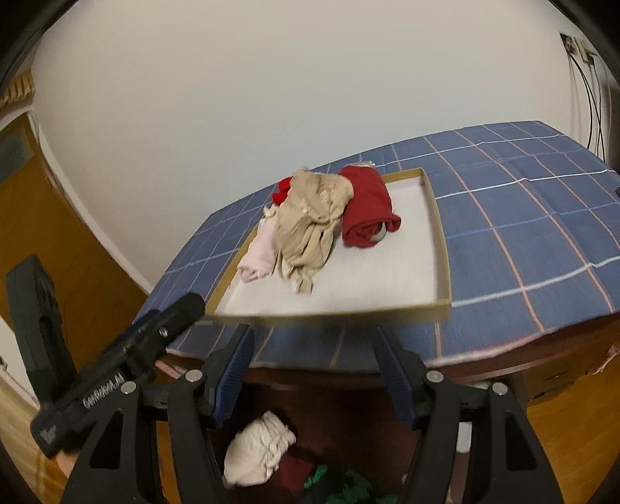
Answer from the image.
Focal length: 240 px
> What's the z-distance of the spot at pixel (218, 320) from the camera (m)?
0.330 m
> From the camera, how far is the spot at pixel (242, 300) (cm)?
35.5 cm
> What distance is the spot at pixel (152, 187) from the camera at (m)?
0.819 m
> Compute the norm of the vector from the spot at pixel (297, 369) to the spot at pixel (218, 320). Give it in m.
0.168 m
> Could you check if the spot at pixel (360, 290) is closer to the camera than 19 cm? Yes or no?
no
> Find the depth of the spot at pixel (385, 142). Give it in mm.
577 mm
